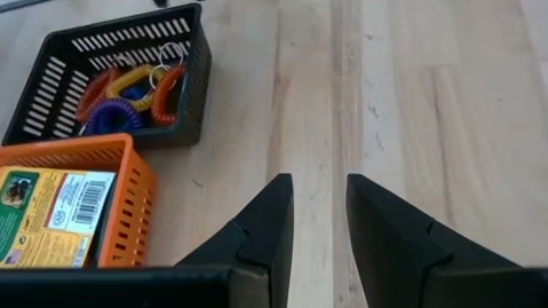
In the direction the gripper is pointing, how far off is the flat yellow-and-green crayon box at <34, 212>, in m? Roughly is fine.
around 0.12 meters
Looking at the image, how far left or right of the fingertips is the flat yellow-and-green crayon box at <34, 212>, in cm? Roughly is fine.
18 centimeters to the left
